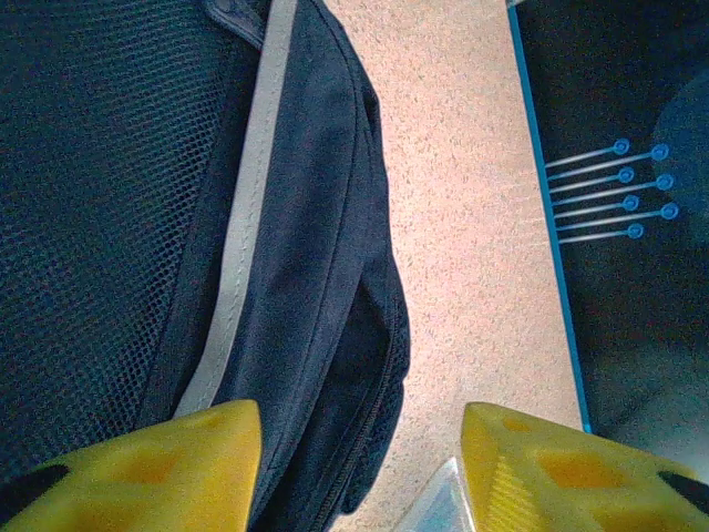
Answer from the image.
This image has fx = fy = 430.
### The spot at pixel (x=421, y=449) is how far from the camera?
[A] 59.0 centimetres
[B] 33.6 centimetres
B

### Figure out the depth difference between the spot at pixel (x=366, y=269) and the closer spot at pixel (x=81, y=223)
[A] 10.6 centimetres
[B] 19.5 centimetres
A

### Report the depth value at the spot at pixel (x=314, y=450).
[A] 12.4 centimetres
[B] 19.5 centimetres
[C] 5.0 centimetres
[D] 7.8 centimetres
B

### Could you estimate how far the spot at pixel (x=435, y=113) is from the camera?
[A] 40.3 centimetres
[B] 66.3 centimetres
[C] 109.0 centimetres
A

